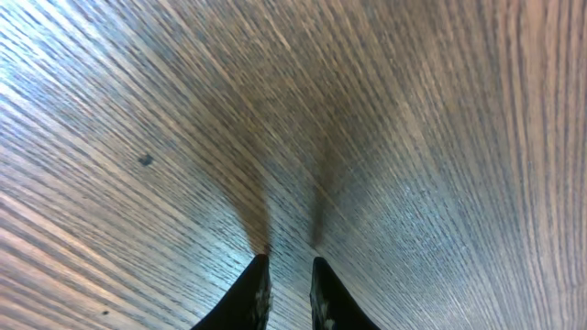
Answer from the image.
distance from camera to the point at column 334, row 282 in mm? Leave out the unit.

74

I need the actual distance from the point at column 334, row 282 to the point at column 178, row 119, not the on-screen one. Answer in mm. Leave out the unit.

55

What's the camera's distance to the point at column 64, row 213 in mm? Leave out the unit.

78

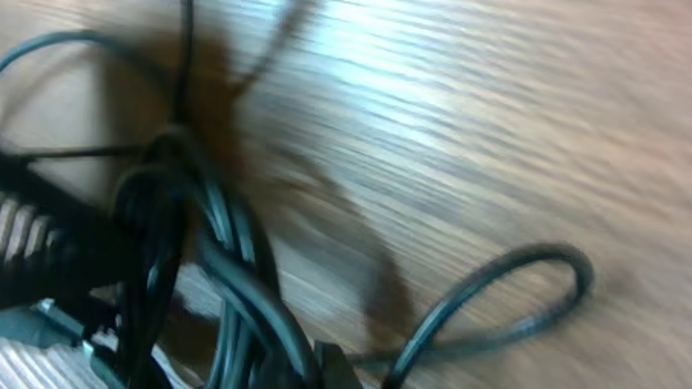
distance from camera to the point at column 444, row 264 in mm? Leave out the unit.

121

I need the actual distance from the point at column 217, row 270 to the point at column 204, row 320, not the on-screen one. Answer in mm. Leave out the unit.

43

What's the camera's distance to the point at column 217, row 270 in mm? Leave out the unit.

121

